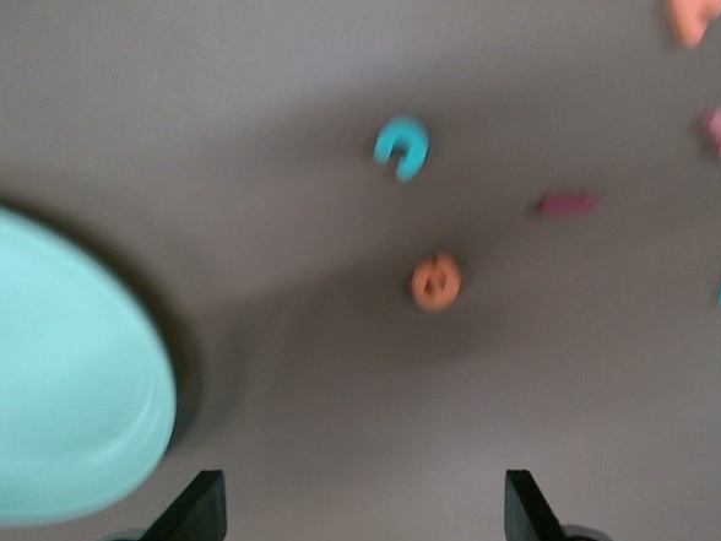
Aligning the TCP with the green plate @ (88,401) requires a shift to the left.
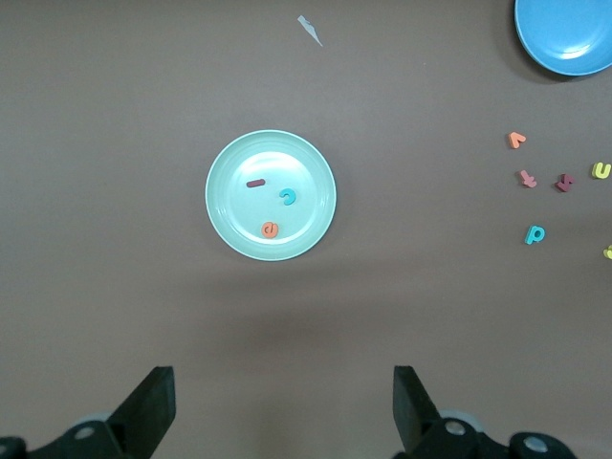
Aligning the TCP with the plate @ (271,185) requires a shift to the left.
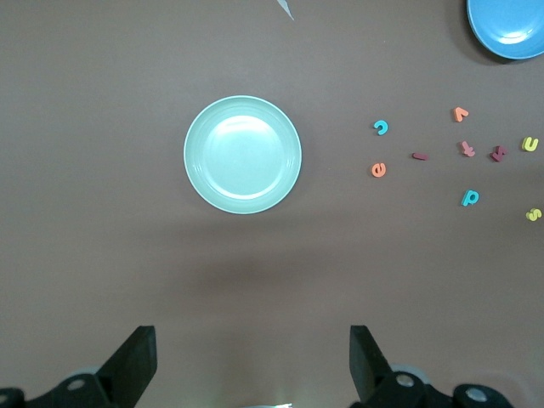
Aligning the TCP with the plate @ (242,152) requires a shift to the left.
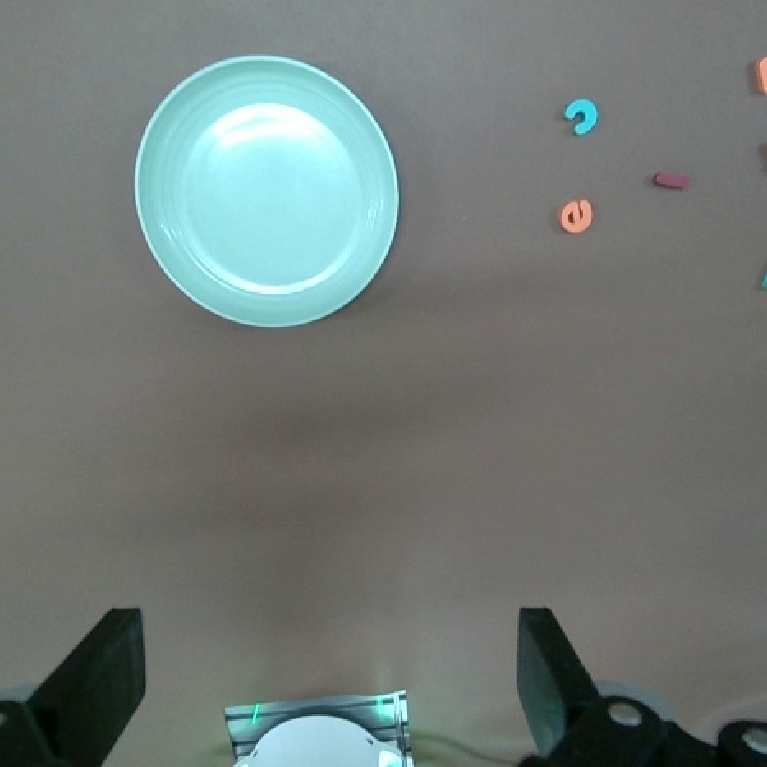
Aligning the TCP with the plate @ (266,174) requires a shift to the left.
